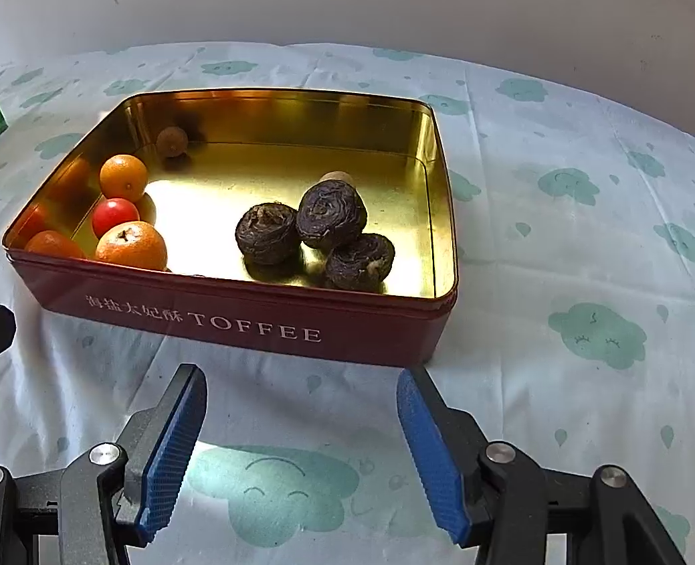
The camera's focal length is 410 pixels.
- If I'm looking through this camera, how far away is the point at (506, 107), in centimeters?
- I'd estimate 38.3 cm.
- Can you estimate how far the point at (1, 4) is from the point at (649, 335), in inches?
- They're about 48.3 in apart.
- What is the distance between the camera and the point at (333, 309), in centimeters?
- The camera is 16.4 cm from the point at (333, 309).
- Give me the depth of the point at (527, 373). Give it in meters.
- About 0.194 m from the camera.
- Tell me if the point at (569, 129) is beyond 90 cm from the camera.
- No.
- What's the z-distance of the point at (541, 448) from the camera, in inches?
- That's 6.7 in.
